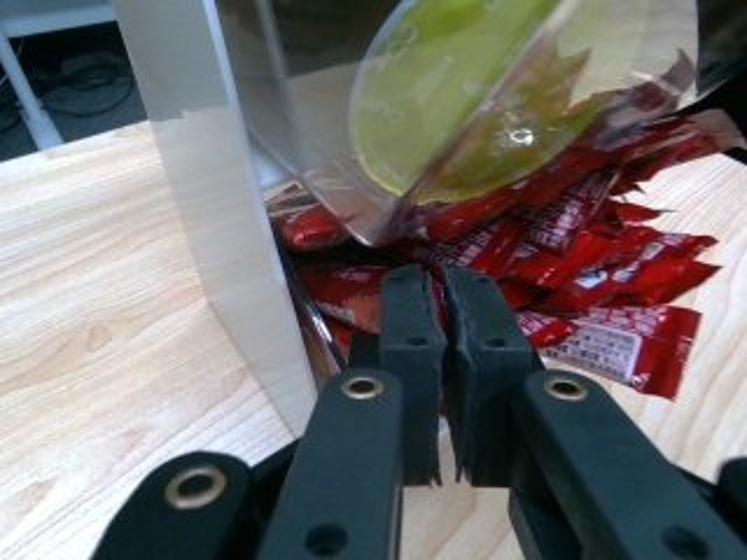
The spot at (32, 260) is 0.0 cm above the tabletop.
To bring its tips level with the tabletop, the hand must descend 11.3 cm.
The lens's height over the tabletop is 20.1 cm.
